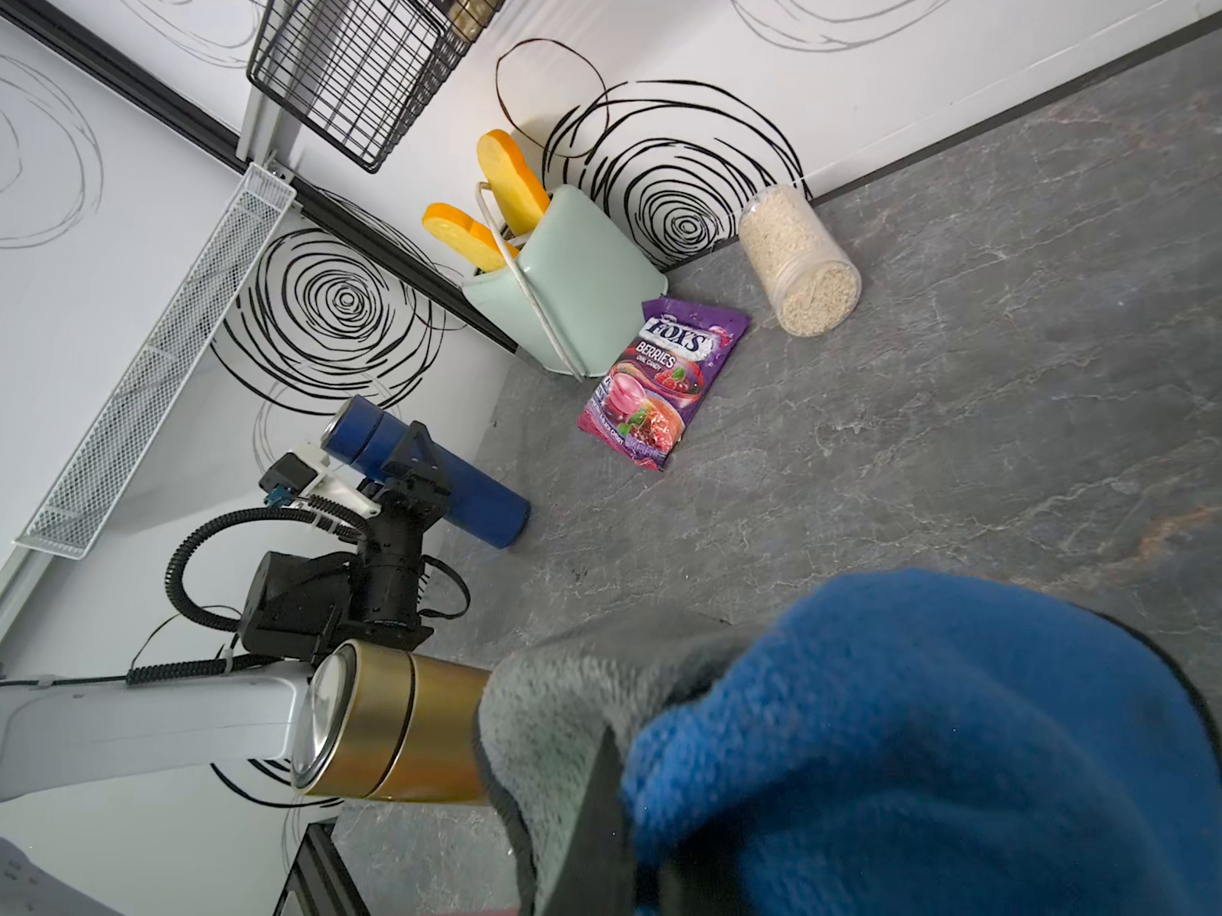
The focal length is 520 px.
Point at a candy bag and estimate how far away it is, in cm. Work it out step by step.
Position in the image: (651, 391)
Edges: (614, 449), (701, 305)
Apparent size = sqrt((701 - 614)**2 + (449 - 305)**2) = 168 px
Real size ~ 16.0 cm
Distance from the camera = focal length * real size / apparent size = 520 * 16.0 / 168 = 49.5 cm
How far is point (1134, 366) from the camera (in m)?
0.270
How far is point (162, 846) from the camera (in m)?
0.607
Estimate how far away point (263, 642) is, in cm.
39.1
